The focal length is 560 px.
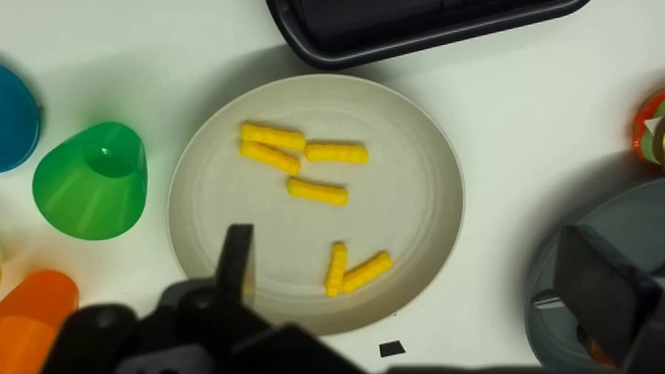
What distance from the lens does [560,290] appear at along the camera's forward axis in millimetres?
163

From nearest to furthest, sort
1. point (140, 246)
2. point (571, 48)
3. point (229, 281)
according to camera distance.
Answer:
point (229, 281) < point (571, 48) < point (140, 246)

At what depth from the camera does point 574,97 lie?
48.0cm

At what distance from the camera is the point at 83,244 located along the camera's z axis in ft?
1.59

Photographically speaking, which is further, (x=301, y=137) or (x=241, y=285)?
(x=301, y=137)

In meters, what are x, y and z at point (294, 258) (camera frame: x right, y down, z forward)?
(-0.035, 0.066, 0.516)

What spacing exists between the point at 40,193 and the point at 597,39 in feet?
1.45

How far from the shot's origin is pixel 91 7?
1.294 feet

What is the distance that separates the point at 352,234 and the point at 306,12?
0.20m

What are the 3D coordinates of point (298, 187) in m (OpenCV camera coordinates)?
(-0.029, 0.000, 0.468)

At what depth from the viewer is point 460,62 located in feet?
1.48

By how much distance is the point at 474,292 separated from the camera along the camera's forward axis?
564mm

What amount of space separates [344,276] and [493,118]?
7.65 inches

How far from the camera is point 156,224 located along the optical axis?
0.49 m

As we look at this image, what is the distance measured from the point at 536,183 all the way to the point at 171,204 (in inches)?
12.59

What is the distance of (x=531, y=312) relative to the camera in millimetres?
552

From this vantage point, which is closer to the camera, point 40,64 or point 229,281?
point 229,281

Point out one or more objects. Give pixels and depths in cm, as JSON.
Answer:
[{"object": "bright green cup", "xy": [94, 193], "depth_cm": 43.1}, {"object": "cream plate", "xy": [413, 200], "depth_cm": 49.9}, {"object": "orange cup", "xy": [20, 330], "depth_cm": 43.0}]
